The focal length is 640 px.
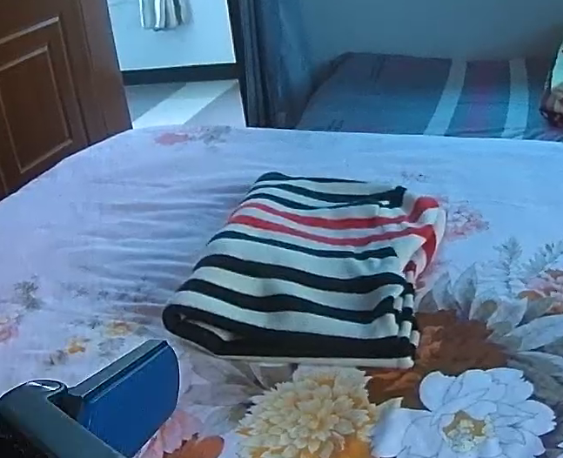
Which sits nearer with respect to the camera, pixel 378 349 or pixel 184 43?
pixel 378 349

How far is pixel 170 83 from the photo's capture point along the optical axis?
13.696 feet

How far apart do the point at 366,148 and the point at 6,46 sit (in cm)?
194.1

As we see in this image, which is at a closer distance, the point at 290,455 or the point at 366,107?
the point at 290,455

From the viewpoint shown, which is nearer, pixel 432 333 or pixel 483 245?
pixel 432 333

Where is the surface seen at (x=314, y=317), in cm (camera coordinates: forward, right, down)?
(49.8, 2.5, 6.8)

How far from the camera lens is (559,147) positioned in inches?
32.61

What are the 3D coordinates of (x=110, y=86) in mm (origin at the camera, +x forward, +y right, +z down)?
(2874, -797, -636)

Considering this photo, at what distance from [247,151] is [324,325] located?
510 mm

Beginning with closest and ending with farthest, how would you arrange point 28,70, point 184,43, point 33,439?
1. point 33,439
2. point 28,70
3. point 184,43

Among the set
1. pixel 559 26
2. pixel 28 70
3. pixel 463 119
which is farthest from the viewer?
pixel 28 70

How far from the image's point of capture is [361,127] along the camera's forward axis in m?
1.72

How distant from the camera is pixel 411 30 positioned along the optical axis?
2.19 meters

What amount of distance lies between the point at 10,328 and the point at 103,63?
242.0 cm

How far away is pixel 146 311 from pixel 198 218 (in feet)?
0.63

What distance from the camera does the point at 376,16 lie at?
2.22m

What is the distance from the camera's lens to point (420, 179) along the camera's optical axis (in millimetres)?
811

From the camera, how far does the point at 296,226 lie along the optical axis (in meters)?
0.60

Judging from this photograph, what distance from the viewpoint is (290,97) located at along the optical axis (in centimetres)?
230.7

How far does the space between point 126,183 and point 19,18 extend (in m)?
1.83

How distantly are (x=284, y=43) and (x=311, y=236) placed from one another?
179.9 cm

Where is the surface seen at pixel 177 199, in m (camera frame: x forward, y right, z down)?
(0.837, -0.135, -0.037)

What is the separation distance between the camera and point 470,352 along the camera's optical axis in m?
0.51
